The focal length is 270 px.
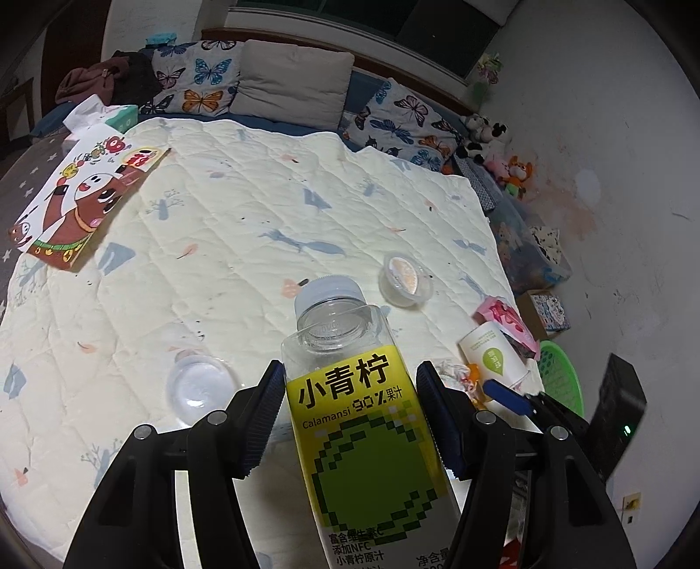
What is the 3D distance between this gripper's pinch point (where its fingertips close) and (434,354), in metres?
0.200

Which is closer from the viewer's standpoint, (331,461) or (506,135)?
(331,461)

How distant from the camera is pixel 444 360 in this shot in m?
0.302

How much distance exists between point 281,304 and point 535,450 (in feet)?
0.799

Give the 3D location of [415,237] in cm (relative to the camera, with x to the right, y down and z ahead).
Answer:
(10.5, -9.6, 41.1)

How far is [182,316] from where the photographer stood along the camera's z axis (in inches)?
8.62

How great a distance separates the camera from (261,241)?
0.296 meters

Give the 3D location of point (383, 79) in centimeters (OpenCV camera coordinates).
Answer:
(20.3, -128.6, 119.0)

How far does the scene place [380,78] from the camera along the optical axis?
3.927 feet

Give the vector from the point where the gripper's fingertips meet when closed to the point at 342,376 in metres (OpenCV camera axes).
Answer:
(-0.002, -0.003, -0.024)

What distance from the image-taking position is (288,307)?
26.5 centimetres

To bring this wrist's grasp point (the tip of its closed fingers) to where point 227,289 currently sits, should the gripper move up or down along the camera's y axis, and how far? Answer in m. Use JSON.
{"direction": "up", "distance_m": 0.044}

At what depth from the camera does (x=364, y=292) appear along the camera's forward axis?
310mm

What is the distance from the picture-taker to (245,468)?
0.065 m

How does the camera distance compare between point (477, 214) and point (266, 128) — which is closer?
point (477, 214)

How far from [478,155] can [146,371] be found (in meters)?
1.757

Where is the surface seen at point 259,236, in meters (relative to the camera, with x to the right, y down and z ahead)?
(-0.105, -0.072, 0.299)

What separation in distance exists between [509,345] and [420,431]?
252 mm

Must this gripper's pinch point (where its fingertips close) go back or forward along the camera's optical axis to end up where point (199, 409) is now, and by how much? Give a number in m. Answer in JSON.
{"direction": "forward", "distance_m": 0.053}

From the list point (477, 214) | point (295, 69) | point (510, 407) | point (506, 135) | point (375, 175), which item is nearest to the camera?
point (510, 407)

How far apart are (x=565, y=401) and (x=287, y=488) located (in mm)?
683

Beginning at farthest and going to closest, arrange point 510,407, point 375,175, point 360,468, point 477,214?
1. point 477,214
2. point 375,175
3. point 510,407
4. point 360,468

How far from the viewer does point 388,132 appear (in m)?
1.264

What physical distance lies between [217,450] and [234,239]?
0.874 feet

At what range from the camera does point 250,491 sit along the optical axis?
162 millimetres

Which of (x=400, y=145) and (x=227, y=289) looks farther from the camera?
(x=400, y=145)

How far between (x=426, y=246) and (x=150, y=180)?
43.3 cm
